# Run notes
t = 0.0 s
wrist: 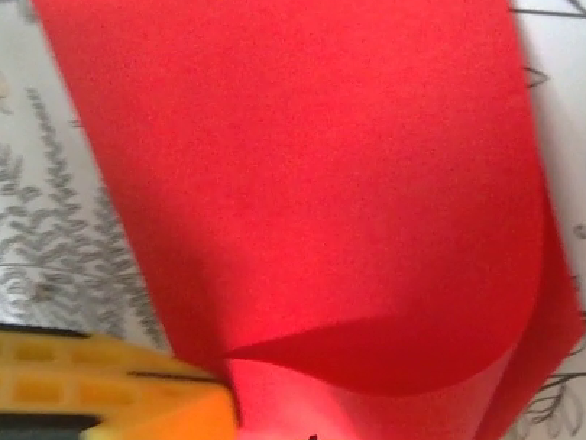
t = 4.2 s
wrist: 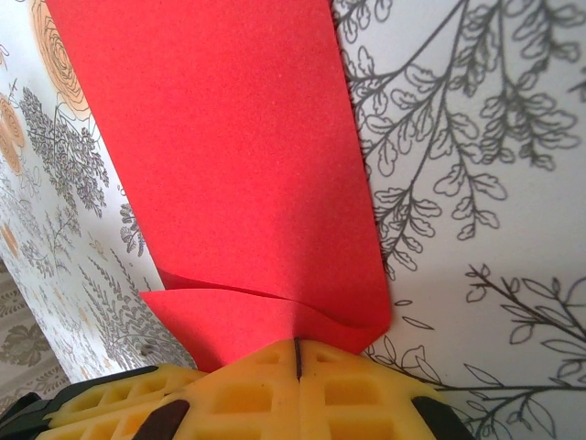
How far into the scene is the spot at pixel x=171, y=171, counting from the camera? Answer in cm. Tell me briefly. Close to 9.9 cm.
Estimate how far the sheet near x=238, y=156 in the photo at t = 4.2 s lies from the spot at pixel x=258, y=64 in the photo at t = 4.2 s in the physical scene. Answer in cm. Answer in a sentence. The distance is about 2.1 cm.
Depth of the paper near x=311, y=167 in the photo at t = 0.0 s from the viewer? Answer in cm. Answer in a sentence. I'd say 9.7 cm.
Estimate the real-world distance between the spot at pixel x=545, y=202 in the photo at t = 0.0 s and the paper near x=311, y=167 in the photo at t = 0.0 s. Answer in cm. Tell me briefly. Around 3.8 cm, point to point.
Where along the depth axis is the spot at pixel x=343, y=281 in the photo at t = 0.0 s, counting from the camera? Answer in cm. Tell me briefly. 9.8 cm, roughly.
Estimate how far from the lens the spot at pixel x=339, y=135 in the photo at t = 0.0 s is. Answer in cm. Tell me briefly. 9.3 cm or so.
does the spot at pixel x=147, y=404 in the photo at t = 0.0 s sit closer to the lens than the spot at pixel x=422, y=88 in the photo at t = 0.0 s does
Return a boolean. False
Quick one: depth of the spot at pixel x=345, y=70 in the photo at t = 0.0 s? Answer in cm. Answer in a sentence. It's roughly 8.9 cm from the lens.
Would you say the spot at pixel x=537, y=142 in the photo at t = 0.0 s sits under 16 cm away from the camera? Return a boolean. True
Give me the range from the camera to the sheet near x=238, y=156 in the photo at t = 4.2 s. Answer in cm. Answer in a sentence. The depth is 7.9 cm.
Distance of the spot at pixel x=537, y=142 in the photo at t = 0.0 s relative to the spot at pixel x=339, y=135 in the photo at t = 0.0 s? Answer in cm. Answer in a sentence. I'd say 3.1 cm.
